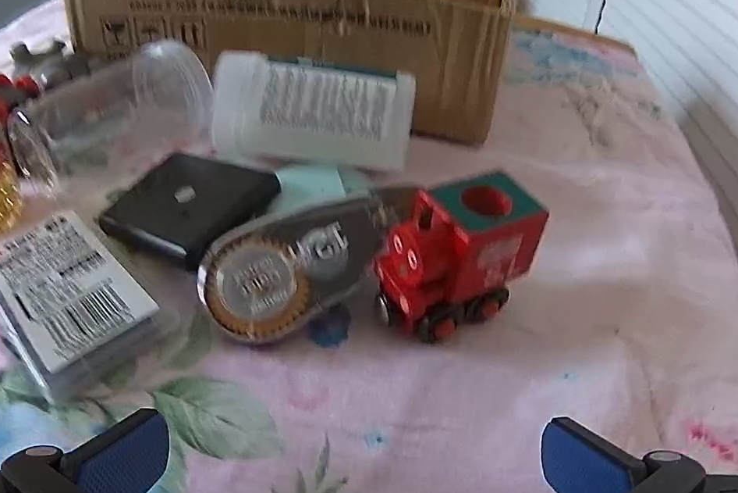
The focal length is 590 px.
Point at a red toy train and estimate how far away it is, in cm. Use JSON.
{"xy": [455, 255], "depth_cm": 17.9}
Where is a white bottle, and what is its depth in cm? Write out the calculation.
Location: (315, 107)
Endpoints: (212, 102), (412, 120)
Size in the image = sqrt((412 - 212)^2 + (120 - 102)^2) = 201 px
Physical size ≈ 8.2 cm
Depth = focal length * physical size / size in the image = 590 * 8.2 / 201 = 24.1 cm
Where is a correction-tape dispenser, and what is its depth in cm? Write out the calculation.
Location: (284, 271)
Endpoints: (291, 211), (337, 303)
Size in the image = sqrt((337 - 291)^2 + (303 - 211)^2) = 103 px
Physical size ≈ 3.6 cm
Depth = focal length * physical size / size in the image = 590 * 3.6 / 103 = 20.6 cm
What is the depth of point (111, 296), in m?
0.19
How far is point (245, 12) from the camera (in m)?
0.27
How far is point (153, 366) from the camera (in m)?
0.19
